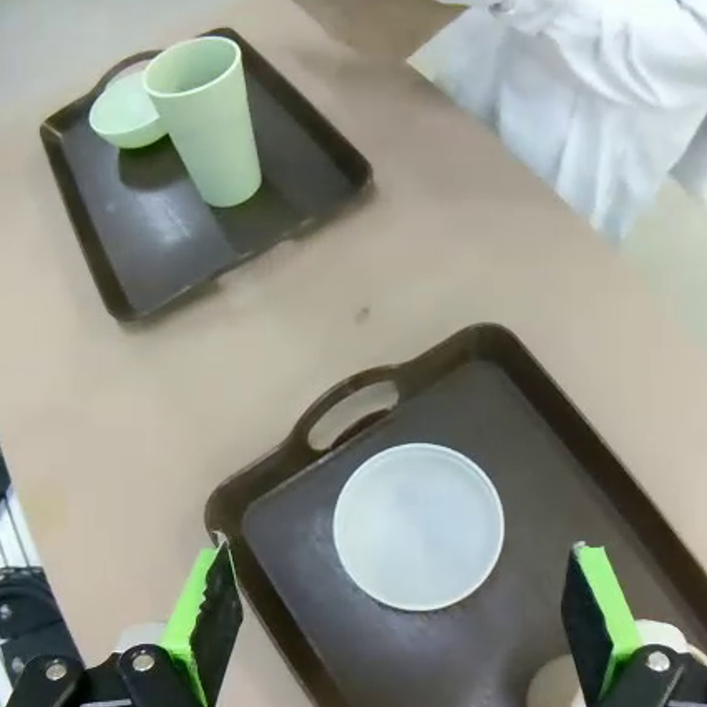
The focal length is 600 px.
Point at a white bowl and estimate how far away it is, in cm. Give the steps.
Pixel: (420, 511)
Edges: (334, 526), (503, 526)
Size in the image = 503 - 334 = 169 px
True size ≈ 11.3 cm
Distance = focal length · true size / size in the image = 600 · 11.3 / 169 = 40.1 cm
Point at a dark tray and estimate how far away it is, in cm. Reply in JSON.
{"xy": [405, 686], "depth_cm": 40.0}
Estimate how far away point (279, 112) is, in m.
0.633
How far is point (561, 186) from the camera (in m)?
0.668
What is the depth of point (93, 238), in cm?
56.7
